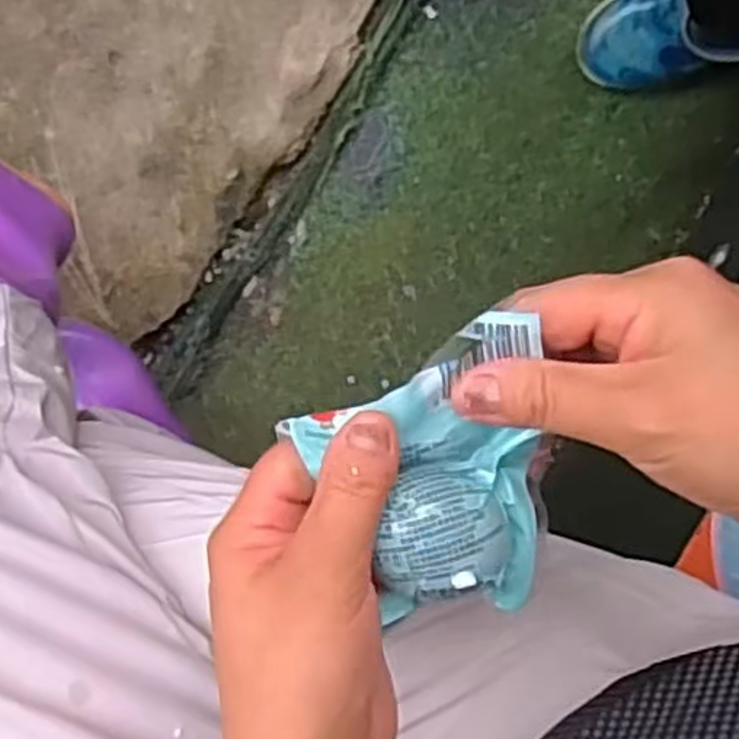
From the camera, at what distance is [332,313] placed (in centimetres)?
100.1

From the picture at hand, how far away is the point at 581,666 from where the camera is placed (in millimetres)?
382

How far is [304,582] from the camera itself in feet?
0.891

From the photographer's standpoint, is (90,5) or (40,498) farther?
(90,5)

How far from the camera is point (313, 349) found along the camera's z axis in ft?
3.291

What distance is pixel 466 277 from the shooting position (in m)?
0.988

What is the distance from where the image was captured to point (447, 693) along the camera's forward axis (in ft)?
1.258

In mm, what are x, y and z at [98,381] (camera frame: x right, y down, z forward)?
(-259, 12, 900)

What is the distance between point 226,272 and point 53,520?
59.2cm

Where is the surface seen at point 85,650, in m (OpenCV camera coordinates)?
(-0.115, 0.114, 0.377)

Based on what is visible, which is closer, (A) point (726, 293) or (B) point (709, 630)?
(A) point (726, 293)

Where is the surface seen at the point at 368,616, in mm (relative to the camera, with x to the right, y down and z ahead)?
(0, 73, 280)

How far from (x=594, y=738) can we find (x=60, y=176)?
806 millimetres

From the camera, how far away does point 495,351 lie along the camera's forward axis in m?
0.293

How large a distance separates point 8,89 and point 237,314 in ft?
1.059

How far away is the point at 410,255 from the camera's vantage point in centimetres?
100.2

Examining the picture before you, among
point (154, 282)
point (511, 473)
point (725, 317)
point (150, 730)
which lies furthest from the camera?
point (154, 282)

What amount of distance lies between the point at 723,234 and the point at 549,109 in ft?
0.708

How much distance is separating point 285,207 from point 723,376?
760 mm

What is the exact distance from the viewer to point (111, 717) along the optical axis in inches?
14.46

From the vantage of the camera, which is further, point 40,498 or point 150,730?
point 40,498

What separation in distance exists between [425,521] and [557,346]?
6.5cm

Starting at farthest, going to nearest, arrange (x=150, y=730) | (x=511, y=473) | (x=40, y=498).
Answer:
(x=40, y=498) → (x=150, y=730) → (x=511, y=473)
